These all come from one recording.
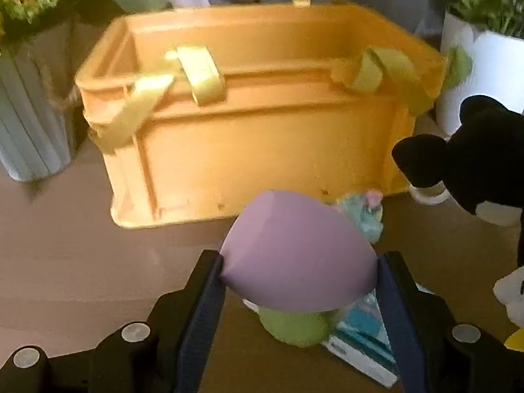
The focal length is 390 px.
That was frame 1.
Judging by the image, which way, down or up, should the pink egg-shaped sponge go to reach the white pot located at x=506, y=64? up
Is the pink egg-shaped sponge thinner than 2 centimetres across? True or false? false
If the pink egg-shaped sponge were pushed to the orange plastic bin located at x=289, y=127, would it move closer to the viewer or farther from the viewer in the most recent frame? farther
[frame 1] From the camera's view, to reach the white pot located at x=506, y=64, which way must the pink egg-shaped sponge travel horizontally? right
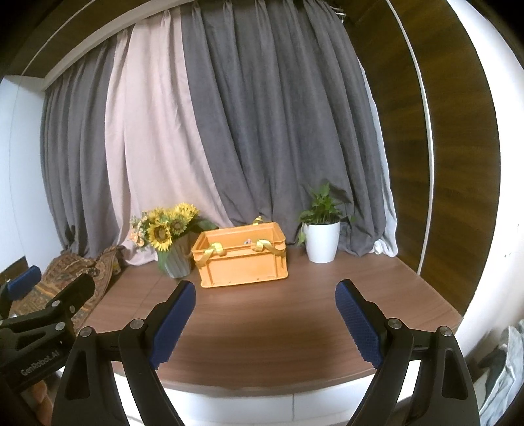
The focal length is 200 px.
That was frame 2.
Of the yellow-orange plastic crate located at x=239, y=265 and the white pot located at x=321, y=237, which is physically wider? the yellow-orange plastic crate
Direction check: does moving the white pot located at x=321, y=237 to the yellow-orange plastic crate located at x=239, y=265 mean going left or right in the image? left
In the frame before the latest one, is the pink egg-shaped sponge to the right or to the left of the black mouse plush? left
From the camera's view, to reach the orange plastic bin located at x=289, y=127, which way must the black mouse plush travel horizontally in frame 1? left
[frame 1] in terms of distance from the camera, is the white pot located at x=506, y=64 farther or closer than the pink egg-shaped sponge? farther
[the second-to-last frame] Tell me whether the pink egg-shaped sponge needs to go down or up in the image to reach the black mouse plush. up
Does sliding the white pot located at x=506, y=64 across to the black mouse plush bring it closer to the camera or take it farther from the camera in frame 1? closer
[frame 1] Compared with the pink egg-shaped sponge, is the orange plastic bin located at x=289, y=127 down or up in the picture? up
